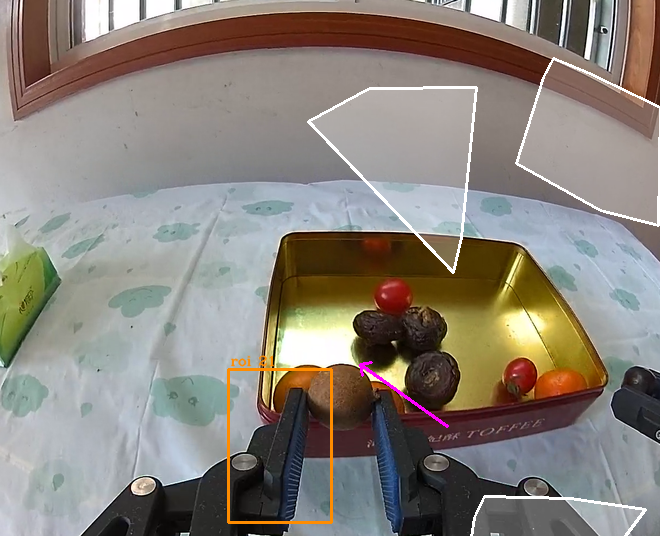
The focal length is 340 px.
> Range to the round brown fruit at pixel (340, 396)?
around 10.6 cm
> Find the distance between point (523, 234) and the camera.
around 42.2 cm
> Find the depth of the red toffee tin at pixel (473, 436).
around 17.2 cm
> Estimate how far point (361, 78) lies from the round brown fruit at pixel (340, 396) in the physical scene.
around 57.1 cm
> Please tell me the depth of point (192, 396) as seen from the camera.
around 20.9 cm
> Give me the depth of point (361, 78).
around 52.7 cm
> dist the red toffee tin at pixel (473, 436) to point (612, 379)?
around 18.5 cm
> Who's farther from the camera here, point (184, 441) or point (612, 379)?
point (612, 379)
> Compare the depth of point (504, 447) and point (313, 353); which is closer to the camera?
point (504, 447)
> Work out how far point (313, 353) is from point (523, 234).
around 35.8 cm
